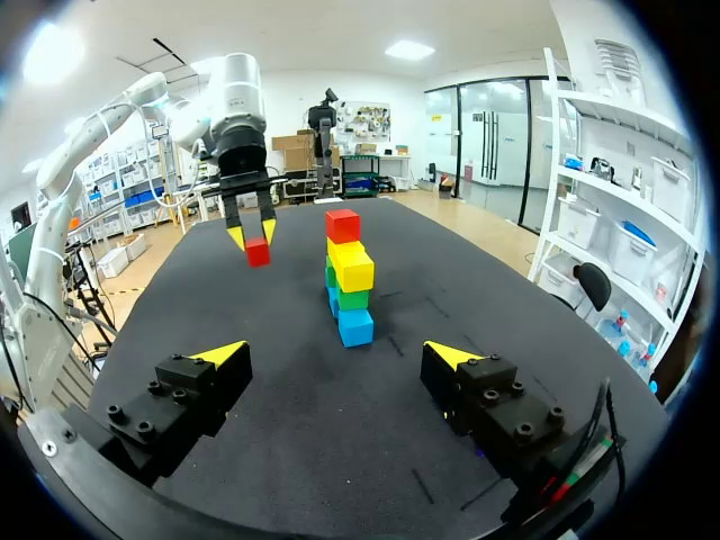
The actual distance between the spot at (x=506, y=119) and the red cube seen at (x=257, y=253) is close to 406 cm.
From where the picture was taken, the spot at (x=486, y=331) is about 24 cm away.
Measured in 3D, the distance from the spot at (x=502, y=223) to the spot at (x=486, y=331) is 348 cm.
